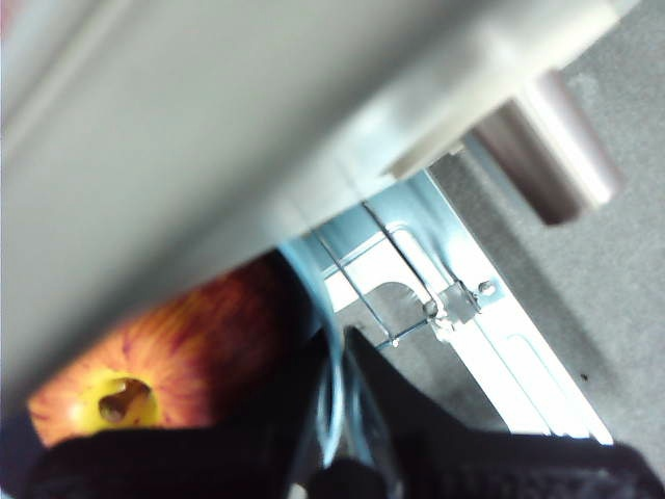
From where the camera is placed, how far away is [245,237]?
104mm

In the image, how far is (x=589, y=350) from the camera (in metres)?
0.220

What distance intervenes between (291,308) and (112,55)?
2.79 inches

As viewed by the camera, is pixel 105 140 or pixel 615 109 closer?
pixel 105 140

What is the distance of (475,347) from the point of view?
0.200m

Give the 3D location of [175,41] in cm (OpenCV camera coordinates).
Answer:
(-3.1, -3.8, 8.7)

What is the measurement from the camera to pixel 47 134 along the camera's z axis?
0.323 ft

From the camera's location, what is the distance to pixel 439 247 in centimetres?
19.5

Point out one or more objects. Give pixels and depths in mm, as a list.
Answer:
- apple (178,348): 107 mm
- oven wall (260,125): 86 mm

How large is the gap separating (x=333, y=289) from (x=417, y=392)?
0.125m

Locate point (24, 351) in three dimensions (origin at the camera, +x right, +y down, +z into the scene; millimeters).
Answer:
(-78, 25, 115)

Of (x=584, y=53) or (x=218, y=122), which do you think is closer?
(x=218, y=122)

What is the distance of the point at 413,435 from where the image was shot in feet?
0.213

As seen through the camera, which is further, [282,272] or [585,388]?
[585,388]

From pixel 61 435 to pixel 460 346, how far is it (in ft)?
0.484

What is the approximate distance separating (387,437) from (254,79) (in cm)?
6.6

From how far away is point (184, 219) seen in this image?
0.097m

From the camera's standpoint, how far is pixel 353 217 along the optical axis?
20.3 cm
